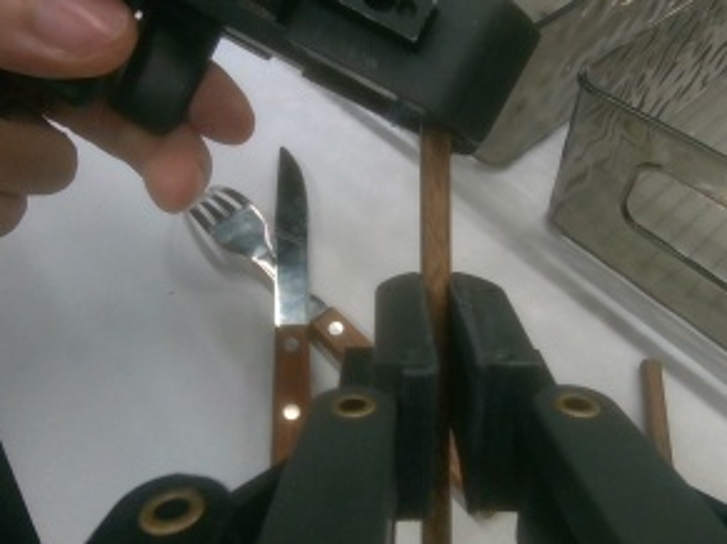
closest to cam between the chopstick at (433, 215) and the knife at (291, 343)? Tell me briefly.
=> Going with the chopstick.
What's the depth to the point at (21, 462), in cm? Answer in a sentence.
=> I'd estimate 20.4cm.
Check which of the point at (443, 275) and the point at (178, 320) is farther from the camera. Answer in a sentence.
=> The point at (178, 320) is more distant.
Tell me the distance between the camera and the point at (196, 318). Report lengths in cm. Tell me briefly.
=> 23.5cm or so.
